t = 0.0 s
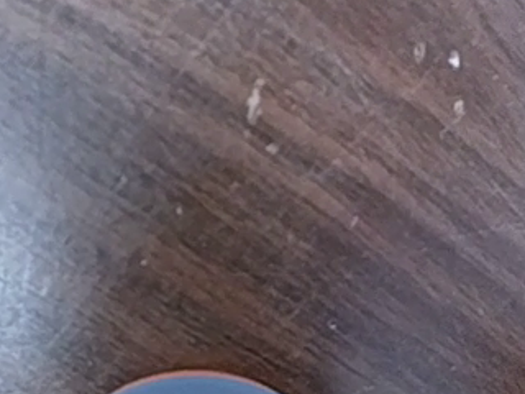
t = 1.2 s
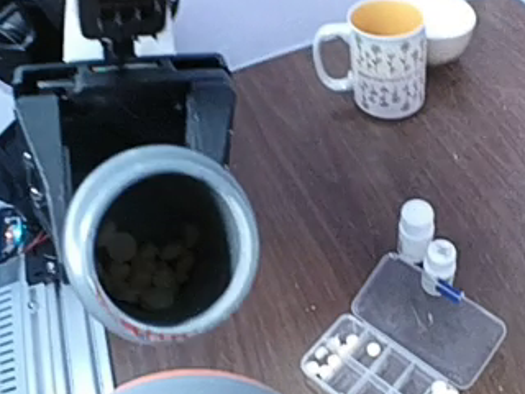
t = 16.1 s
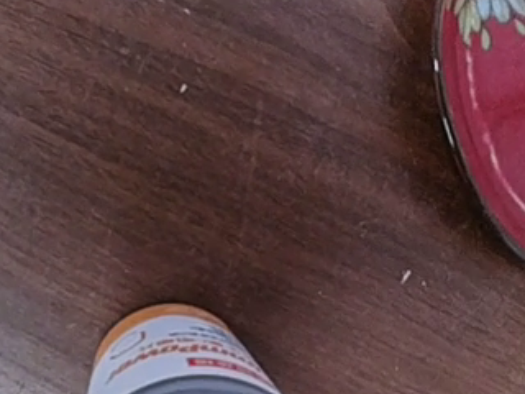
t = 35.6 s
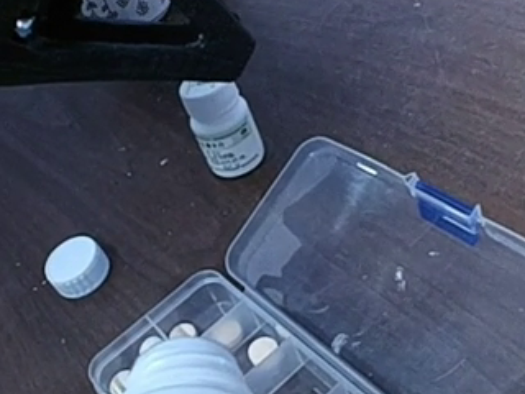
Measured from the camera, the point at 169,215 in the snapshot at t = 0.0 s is 3 inches away.
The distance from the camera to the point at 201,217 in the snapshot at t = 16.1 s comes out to 7 inches.
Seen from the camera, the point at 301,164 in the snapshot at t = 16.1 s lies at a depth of 8 inches.
